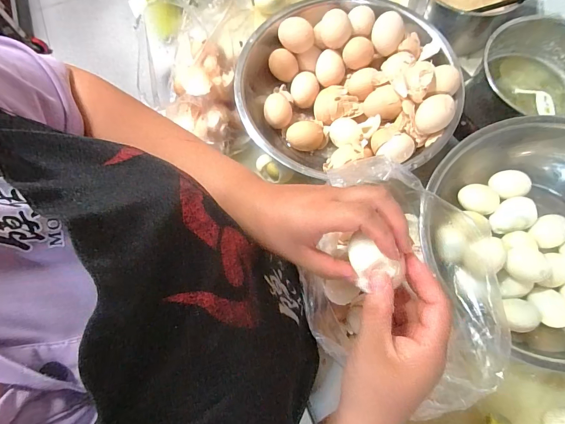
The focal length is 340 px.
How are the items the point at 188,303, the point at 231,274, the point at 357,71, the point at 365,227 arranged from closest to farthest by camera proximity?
the point at 188,303, the point at 231,274, the point at 365,227, the point at 357,71

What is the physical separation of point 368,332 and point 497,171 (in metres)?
0.361

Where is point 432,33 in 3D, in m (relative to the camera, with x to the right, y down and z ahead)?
(0.212, -0.251, 0.483)

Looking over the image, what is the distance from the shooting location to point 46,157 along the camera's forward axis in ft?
0.575

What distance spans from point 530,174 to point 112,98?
20.21 inches

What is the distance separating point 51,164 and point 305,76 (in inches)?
16.27

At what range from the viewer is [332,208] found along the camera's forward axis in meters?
0.253

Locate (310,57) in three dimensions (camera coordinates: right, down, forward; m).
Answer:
(0.043, -0.231, 0.517)

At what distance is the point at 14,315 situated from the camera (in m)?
0.147

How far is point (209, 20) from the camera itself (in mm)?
465

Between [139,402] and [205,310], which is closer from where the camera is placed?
[139,402]

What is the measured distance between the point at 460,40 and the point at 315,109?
0.299m

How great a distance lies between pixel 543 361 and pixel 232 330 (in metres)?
0.369

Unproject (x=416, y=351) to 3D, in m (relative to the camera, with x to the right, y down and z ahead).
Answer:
(0.093, 0.097, 0.233)

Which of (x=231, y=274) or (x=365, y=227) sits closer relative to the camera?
(x=231, y=274)

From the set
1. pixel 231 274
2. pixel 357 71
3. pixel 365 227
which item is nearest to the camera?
pixel 231 274

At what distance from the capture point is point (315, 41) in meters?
0.508

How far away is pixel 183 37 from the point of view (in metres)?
0.498

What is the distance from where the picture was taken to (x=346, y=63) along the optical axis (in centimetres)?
49.3

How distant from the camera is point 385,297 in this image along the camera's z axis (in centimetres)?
24.3

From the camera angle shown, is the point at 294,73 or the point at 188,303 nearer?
the point at 188,303

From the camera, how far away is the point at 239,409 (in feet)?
0.603

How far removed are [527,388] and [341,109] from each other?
0.424m
